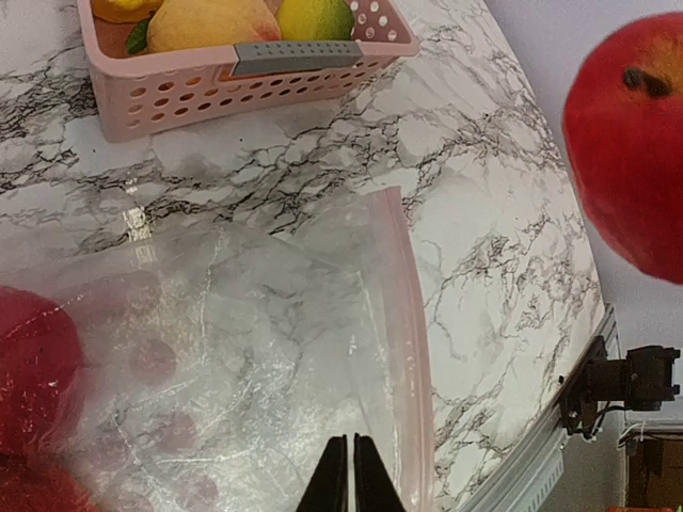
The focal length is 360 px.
<question>Which sits in front relative to the camera, point 564,460 or point 63,293?</question>
<answer>point 63,293</answer>
<question>Has point 428,172 got more than 60 cm of space between it and the camera? Write 1 for yes and 0 for no.</question>
<answer>0</answer>
<question>Say the depth of point 301,93. Give it in cm. Number only.</question>
<answer>23.6</answer>
<question>Relative to the camera, is point 141,194 nearer than point 68,350? Write 1 for yes and 0 for no.</question>
<answer>0</answer>
<question>I'd like the distance from the camera to point 118,33. Give it in cm. Number only.</question>
<answer>16.8</answer>
